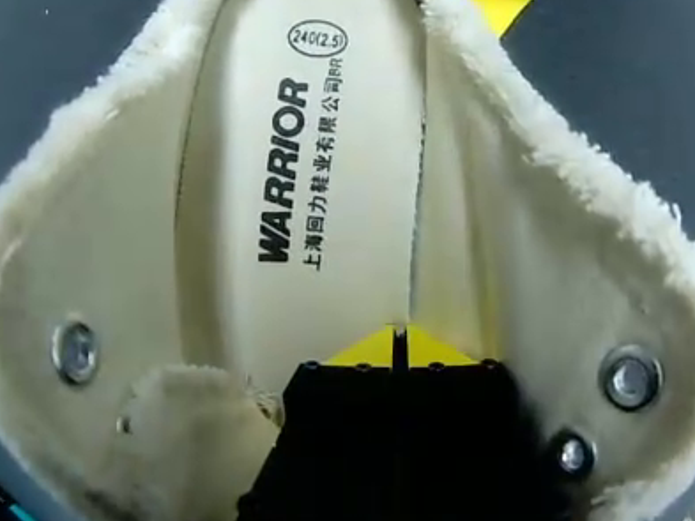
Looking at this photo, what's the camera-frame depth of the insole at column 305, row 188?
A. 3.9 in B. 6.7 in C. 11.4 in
A
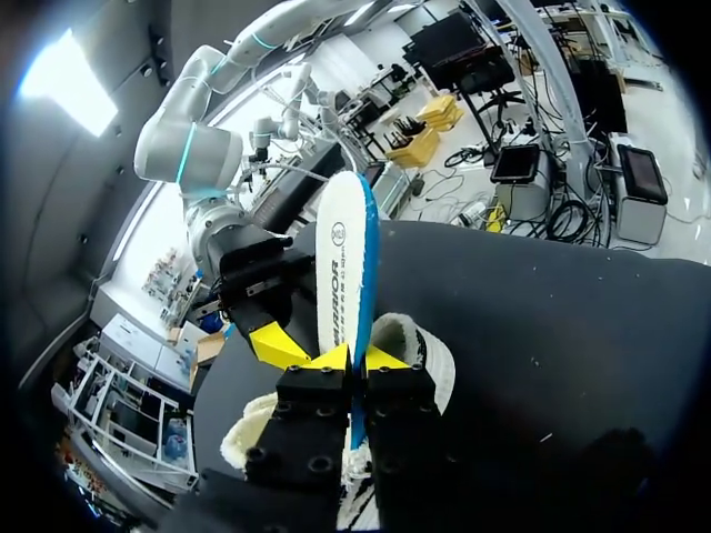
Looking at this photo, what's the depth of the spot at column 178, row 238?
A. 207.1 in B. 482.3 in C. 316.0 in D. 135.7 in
D
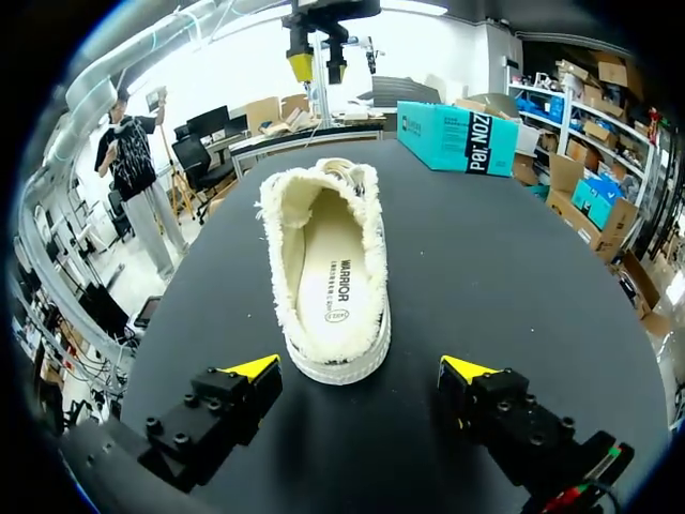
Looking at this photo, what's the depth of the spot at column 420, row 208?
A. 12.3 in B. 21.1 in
A
